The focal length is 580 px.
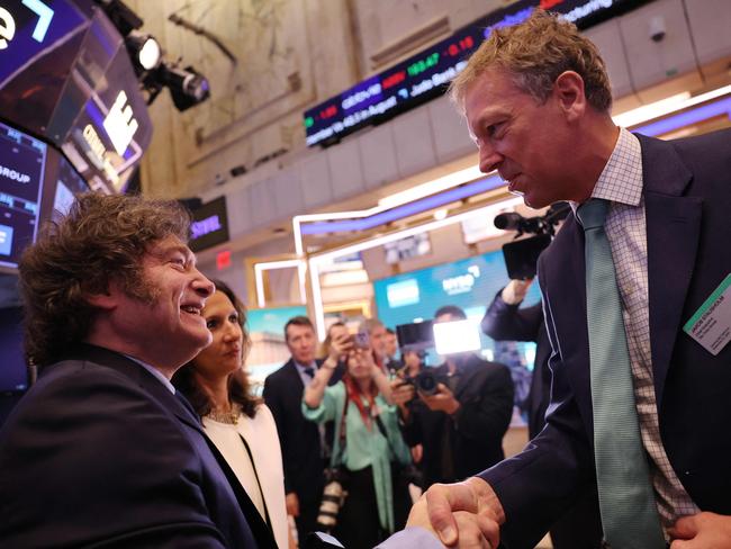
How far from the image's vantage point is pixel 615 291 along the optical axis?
3.99ft

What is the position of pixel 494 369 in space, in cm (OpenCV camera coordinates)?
(75, 56, 338)

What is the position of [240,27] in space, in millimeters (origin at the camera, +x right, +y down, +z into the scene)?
(-2105, -4143, 9688)

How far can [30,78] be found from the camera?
2.50m

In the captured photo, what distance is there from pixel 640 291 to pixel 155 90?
7690mm

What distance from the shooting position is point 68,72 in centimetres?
273

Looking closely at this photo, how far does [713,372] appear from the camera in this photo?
105cm

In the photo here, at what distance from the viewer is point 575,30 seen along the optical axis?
1416 millimetres

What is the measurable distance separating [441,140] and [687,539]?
5676 millimetres

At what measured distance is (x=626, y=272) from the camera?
123cm

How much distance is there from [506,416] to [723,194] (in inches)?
95.3

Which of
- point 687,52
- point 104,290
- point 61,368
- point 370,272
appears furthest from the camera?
point 370,272

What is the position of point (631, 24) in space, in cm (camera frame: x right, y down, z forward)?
(242, -228, 526)

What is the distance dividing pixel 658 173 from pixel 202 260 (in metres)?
8.82

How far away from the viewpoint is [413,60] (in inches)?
268

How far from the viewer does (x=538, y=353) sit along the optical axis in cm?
261

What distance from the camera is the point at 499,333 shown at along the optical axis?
2.82 metres

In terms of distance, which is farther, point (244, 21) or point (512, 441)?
point (244, 21)

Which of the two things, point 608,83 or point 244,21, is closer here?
point 608,83

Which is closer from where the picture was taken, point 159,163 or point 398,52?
point 398,52

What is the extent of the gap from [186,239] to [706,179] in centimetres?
121

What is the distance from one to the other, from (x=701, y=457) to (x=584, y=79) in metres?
0.85

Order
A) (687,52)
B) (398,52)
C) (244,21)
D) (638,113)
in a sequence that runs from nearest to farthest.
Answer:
(638,113) → (687,52) → (398,52) → (244,21)
